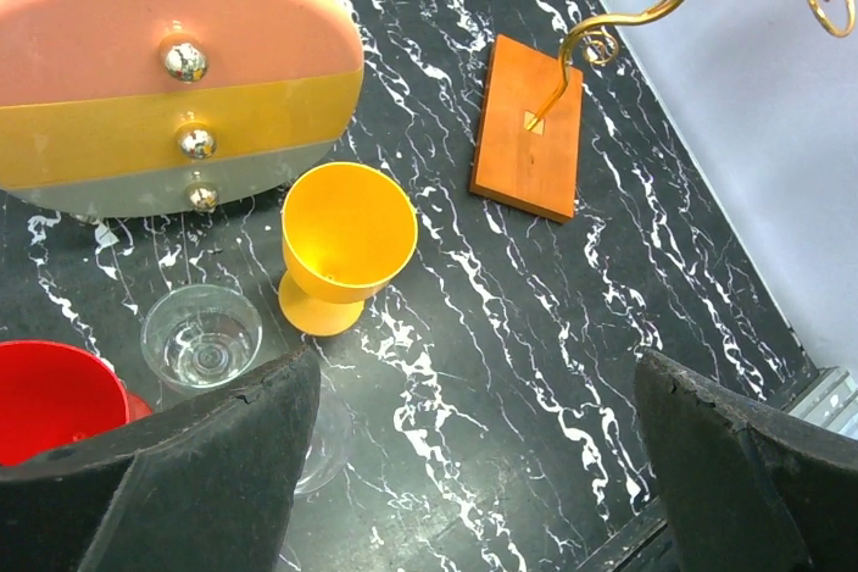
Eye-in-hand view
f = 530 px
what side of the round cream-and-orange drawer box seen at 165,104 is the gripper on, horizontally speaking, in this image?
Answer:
right
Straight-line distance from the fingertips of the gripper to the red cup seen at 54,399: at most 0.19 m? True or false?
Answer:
False.
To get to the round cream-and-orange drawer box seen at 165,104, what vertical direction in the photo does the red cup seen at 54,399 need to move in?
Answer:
up
